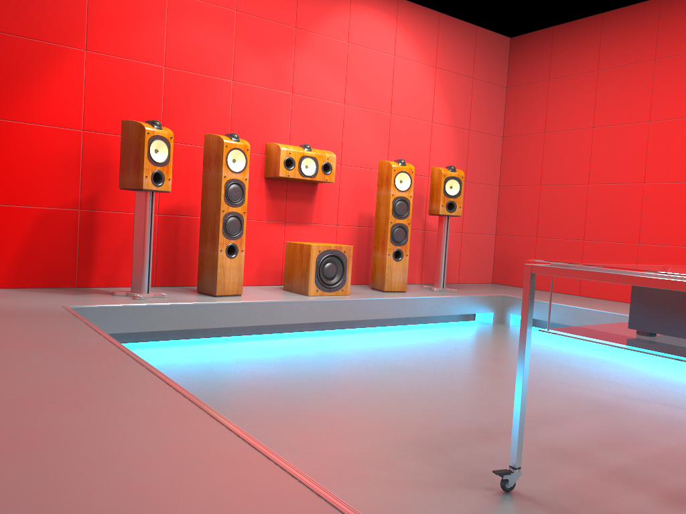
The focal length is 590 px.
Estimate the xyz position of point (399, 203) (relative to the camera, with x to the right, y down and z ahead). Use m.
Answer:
(0.44, -0.42, 4.63)

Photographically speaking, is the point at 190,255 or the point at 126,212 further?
the point at 190,255

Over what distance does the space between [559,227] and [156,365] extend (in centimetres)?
397

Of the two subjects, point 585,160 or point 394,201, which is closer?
point 394,201

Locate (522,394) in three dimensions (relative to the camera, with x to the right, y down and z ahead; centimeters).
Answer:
(52, 40, 173)

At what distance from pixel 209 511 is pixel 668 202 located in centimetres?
473

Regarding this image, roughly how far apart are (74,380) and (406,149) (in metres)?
4.05

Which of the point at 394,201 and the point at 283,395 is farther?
the point at 394,201

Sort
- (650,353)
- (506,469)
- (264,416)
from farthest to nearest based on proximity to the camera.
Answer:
(264,416), (506,469), (650,353)

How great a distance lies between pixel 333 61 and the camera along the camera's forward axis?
480cm

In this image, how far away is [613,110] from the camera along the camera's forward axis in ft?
16.7

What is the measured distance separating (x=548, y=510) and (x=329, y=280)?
106 inches

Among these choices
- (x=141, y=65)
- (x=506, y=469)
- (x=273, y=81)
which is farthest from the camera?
(x=273, y=81)

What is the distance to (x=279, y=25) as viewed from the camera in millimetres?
4489

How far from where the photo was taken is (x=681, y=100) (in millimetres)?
4647

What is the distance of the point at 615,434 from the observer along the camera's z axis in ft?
7.68

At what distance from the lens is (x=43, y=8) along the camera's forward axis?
3.57 m

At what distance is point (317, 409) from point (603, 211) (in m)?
3.76

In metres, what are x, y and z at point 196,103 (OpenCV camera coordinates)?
(-1.03, -1.08, 4.16)

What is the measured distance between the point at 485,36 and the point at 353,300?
3256 mm

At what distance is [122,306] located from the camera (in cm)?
320

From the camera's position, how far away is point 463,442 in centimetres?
215

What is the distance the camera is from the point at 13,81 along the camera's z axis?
3508 mm
